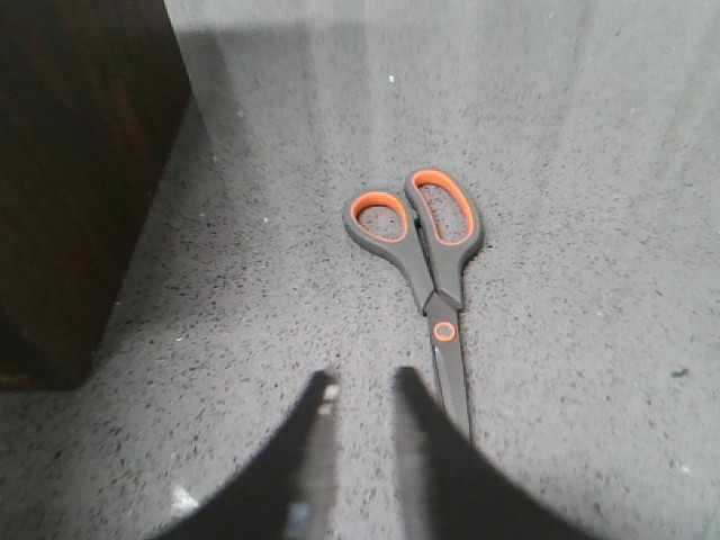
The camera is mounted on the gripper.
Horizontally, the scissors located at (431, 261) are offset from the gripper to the right.
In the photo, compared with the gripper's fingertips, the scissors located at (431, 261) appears higher.
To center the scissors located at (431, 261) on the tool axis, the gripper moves 40 mm to the right and 39 mm down.
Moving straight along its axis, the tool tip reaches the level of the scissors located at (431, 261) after 188 mm.
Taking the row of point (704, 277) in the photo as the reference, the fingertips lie below it.
